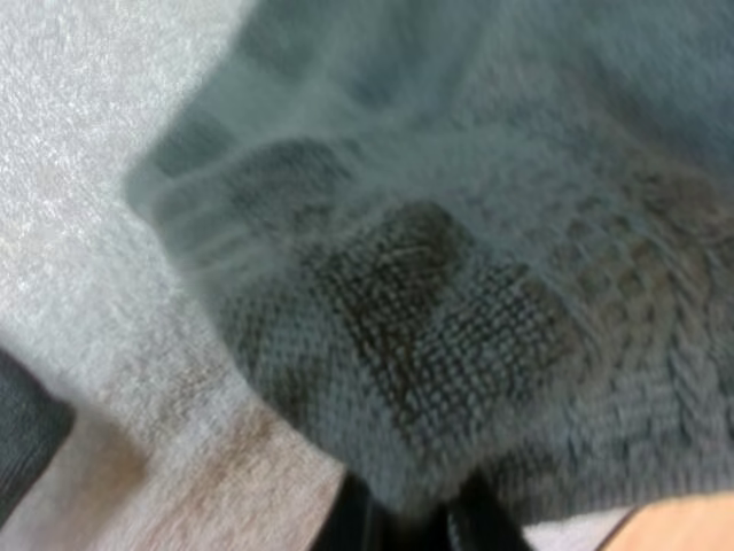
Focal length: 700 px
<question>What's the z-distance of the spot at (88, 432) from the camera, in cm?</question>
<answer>30.2 cm</answer>
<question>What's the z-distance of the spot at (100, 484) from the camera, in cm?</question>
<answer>30.6 cm</answer>
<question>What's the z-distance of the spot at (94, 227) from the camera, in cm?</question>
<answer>28.7 cm</answer>
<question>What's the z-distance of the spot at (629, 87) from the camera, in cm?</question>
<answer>29.1 cm</answer>
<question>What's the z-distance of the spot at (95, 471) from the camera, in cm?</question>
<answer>30.5 cm</answer>
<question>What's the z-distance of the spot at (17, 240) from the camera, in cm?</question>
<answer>29.2 cm</answer>
